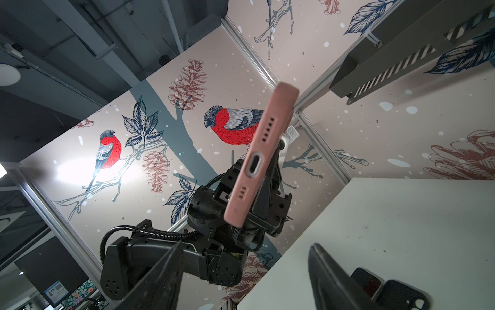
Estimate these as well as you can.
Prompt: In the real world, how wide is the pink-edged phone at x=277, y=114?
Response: 1.0cm

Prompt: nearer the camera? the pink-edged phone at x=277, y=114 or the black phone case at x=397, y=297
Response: the pink-edged phone

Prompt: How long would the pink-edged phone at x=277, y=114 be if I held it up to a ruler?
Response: 6.7cm

